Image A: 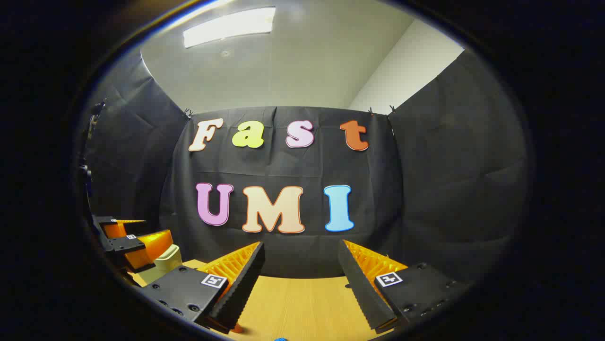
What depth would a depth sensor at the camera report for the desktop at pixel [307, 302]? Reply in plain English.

The depth is 49 cm.

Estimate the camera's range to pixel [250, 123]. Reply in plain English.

107 cm from the camera.

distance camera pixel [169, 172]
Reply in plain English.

The camera is 96 cm from pixel [169, 172].

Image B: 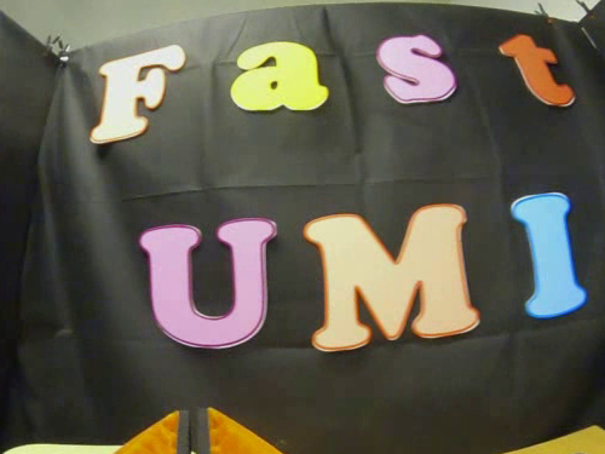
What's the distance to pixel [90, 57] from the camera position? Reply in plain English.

Approximately 92 cm.

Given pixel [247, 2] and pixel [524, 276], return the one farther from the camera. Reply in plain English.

Pixel [247, 2].

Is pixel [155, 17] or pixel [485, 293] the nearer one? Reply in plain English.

Going with pixel [485, 293].

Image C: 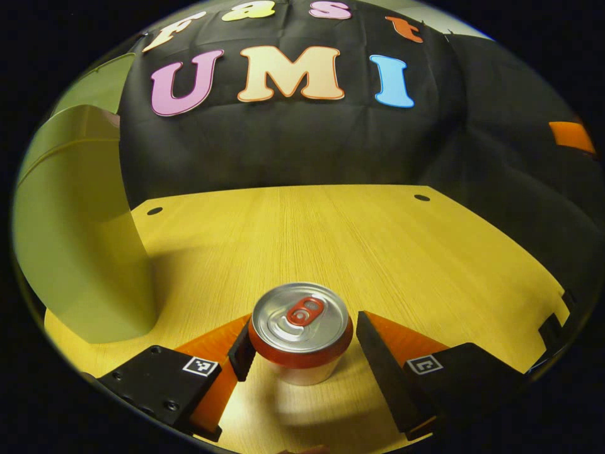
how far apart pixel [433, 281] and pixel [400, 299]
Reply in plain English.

roughly 8 cm

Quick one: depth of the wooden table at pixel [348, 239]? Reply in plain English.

About 36 cm.

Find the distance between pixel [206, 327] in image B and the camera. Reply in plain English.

Roughly 72 cm from the viewpoint.

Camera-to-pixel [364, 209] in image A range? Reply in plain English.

80 cm.

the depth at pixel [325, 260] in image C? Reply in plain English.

The camera is 30 cm from pixel [325, 260] in image C.

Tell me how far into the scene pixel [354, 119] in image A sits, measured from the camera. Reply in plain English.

It's about 108 cm away.

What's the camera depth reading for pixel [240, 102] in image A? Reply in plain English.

Looks like 217 cm.

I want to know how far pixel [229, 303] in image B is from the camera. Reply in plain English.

Looks like 73 cm.

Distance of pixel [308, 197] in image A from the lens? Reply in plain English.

Estimated at 84 cm.

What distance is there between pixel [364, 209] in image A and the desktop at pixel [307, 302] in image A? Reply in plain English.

Best guess: 63 cm.

